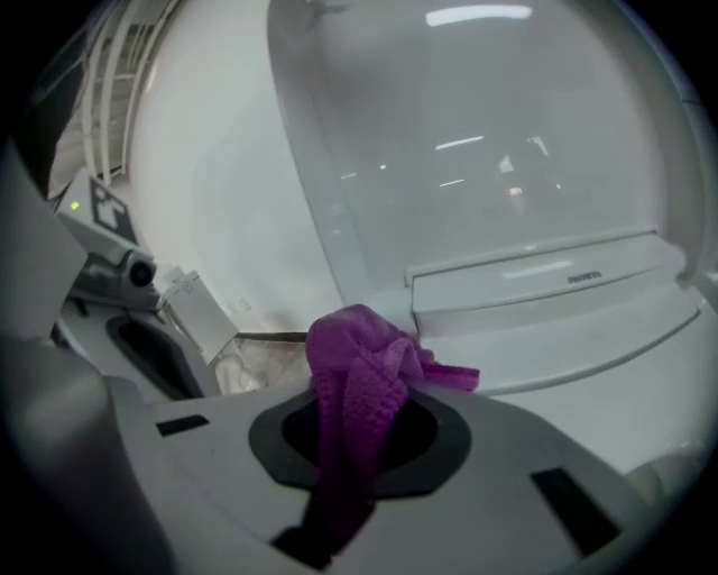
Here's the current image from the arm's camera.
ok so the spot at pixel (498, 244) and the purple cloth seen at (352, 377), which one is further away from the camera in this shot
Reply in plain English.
The farther one is the spot at pixel (498, 244).
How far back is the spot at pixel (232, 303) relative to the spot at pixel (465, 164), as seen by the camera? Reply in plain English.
Around 1036 millimetres deeper.
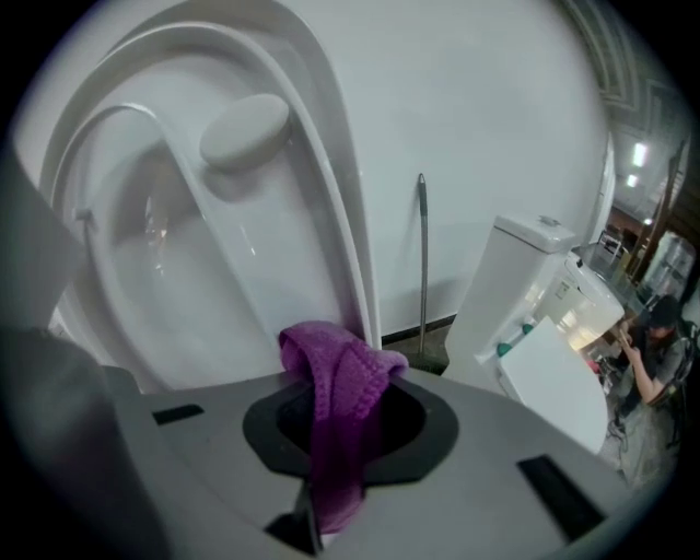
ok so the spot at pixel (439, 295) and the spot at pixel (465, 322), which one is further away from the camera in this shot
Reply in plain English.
The farther one is the spot at pixel (439, 295).
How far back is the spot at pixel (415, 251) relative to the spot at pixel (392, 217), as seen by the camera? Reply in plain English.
Around 86 millimetres deeper.
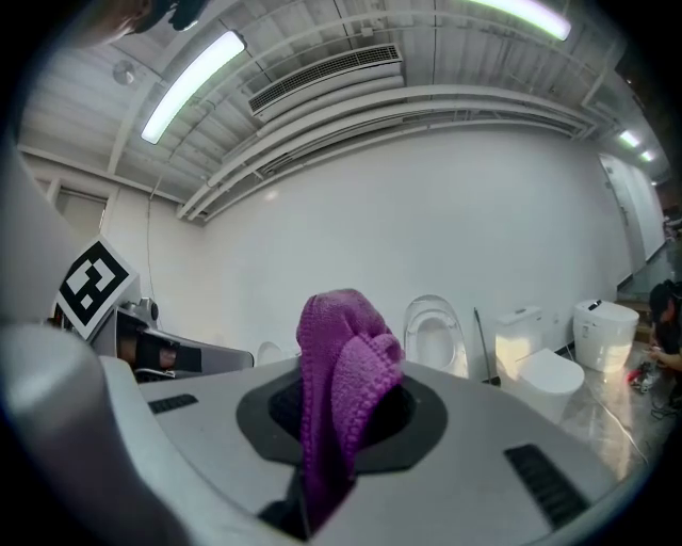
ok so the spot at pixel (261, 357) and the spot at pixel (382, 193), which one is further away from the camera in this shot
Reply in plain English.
The farther one is the spot at pixel (382, 193).
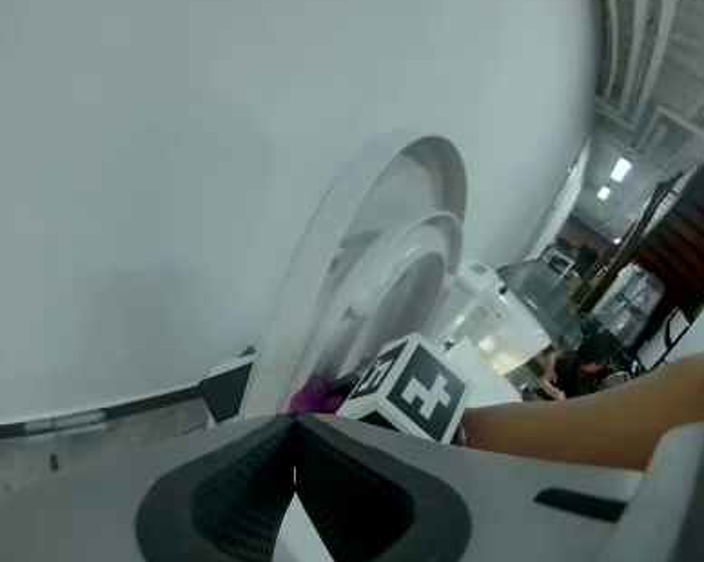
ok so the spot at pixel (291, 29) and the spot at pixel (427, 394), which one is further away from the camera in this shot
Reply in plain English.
The farther one is the spot at pixel (291, 29).
